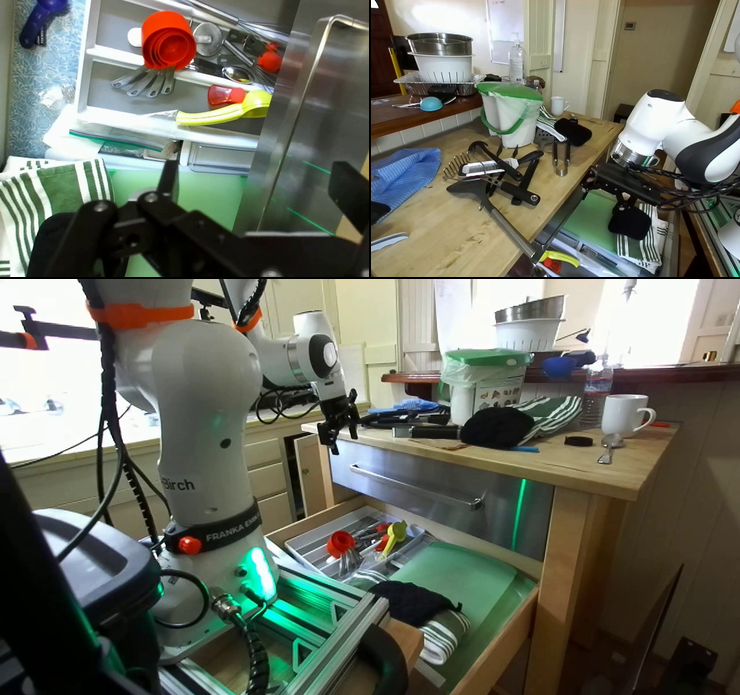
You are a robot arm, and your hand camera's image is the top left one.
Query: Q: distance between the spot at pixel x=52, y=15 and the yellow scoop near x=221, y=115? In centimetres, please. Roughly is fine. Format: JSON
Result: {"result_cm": 34}
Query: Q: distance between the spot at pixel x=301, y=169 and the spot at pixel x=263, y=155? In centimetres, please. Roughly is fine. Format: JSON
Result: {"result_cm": 10}
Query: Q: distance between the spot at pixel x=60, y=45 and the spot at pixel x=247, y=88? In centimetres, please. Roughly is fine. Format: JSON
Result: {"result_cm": 35}
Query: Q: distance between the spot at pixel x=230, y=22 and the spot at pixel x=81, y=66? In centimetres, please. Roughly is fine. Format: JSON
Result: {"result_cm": 28}
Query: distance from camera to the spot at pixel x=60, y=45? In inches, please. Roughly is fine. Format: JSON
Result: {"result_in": 19}
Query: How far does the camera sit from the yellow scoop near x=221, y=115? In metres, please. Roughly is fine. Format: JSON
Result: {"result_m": 0.56}
